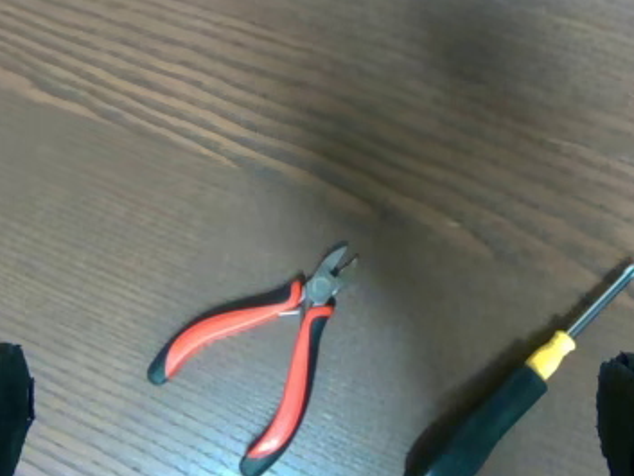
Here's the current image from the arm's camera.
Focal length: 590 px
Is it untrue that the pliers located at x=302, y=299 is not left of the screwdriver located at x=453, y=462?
yes

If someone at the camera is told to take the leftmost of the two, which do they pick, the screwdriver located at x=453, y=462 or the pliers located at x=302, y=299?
the pliers

